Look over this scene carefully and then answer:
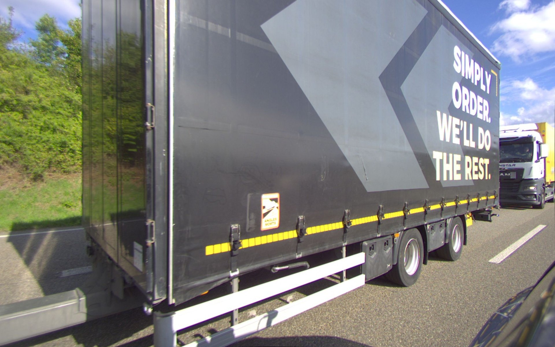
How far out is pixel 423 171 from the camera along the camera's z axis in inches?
147

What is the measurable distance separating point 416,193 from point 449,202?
141 centimetres

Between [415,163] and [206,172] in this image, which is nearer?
[206,172]

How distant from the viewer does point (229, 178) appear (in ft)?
5.94

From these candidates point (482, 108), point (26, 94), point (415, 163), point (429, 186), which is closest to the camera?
point (26, 94)

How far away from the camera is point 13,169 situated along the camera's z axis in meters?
1.58

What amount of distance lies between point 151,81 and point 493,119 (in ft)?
22.6

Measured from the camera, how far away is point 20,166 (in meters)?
1.56

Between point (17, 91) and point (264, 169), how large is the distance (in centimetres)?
151

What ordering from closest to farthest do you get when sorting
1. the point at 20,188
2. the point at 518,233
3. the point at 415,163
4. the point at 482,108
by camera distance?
the point at 20,188
the point at 415,163
the point at 482,108
the point at 518,233

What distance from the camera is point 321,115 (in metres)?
2.45

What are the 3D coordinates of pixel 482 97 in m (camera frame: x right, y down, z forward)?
(4.03, -1.35, 5.53)

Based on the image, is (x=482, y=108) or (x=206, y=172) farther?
(x=482, y=108)

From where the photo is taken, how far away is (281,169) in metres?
2.06

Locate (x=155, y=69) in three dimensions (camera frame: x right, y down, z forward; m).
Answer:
(-0.64, -0.53, 1.57)

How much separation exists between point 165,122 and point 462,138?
4946 millimetres

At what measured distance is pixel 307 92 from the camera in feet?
7.34

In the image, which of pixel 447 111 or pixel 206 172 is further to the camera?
pixel 447 111

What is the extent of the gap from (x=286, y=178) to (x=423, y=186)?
8.08ft

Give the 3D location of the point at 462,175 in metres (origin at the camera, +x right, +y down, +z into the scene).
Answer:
(3.13, 0.08, 4.76)

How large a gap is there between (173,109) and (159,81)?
0.81ft

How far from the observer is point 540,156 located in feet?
41.2

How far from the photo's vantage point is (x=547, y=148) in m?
12.5
